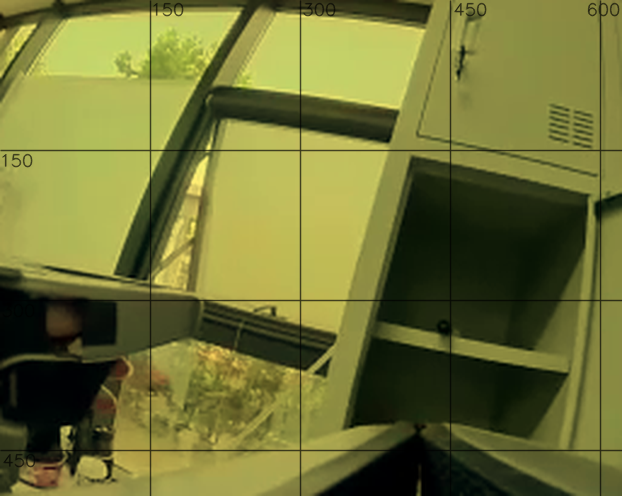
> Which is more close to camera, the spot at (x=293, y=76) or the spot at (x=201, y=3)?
the spot at (x=293, y=76)
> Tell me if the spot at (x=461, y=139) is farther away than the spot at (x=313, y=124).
no
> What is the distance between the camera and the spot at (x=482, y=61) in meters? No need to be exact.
0.4 metres
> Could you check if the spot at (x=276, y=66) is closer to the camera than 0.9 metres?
no
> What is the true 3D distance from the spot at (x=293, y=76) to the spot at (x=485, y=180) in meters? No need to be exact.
1.3 metres
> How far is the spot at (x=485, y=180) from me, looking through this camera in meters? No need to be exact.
0.4 metres
